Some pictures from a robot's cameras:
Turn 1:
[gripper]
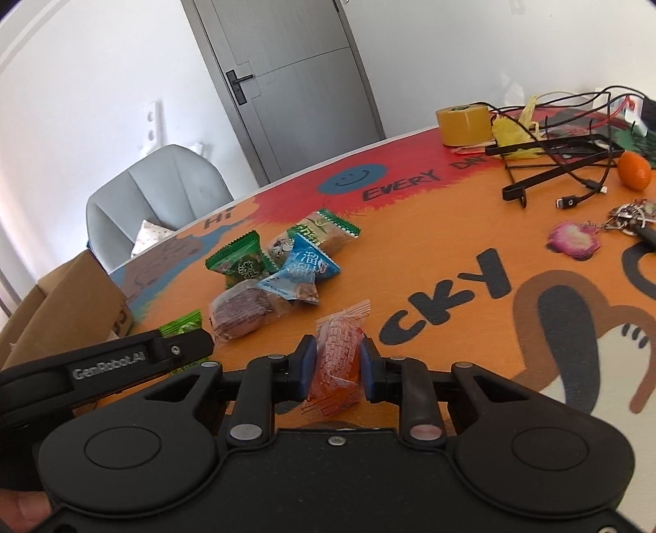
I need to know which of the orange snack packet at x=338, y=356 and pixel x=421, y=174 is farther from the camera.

Pixel x=421, y=174

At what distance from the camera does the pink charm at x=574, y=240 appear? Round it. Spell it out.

Eighteen centimetres

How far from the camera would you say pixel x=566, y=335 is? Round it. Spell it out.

Thirteen centimetres

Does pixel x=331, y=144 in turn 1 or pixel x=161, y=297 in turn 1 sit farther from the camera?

Pixel x=331, y=144 in turn 1

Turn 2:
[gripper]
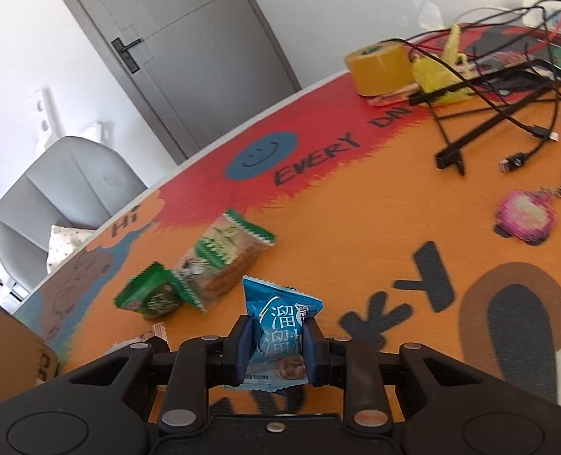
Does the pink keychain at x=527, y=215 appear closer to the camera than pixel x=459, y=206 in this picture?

Yes

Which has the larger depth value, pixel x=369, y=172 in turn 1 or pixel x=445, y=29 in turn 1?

Pixel x=445, y=29 in turn 1

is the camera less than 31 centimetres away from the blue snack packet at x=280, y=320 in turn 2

Yes

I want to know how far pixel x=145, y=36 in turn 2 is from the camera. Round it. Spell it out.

One hundred forty-two centimetres

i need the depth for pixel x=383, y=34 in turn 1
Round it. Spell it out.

One hundred fourteen centimetres

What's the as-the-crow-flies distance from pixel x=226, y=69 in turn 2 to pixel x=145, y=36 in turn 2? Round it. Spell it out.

Fifty centimetres

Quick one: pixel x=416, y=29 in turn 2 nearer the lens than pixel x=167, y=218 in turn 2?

No

